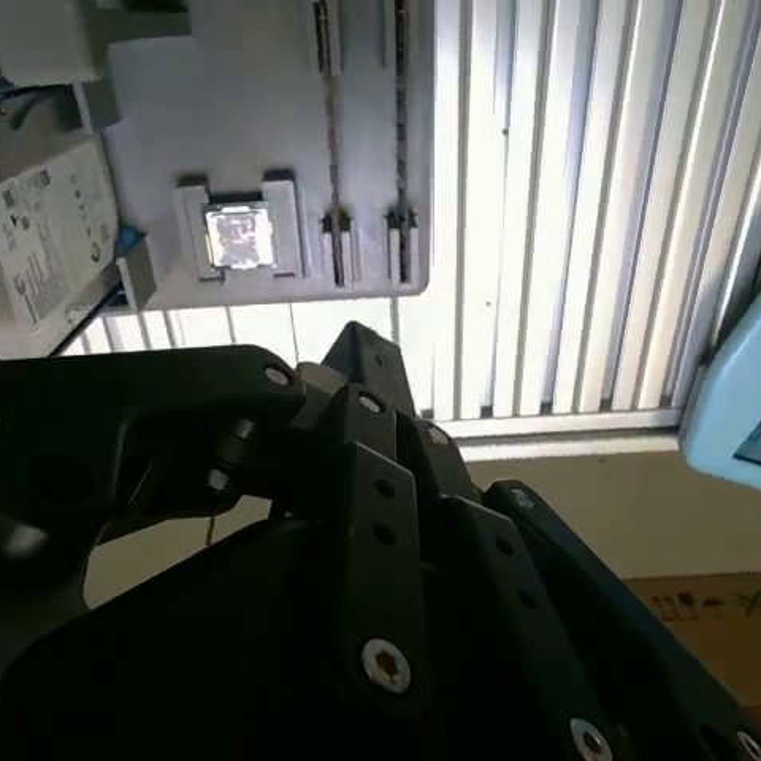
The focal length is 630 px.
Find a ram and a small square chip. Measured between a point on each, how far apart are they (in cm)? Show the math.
Ram: pixel (332, 151), depth: about 32.7 cm
Small square chip: pixel (237, 238), depth: about 34.1 cm
Offset in the image plane: about 6.7 cm
Depth offset = 34.1 - 32.7 = 1.4 cm
Straight-line distance = sqrt(offset in the image plane^2 + depth offset^2) = sqrt(6.7^2 + 1.4^2) = 6.8 cm
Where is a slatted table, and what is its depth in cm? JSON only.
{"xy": [550, 191], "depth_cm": 34.6}
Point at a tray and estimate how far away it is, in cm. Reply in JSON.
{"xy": [217, 95], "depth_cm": 31.4}
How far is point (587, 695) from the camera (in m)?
0.070
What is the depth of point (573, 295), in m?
0.378
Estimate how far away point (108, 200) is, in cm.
32.8
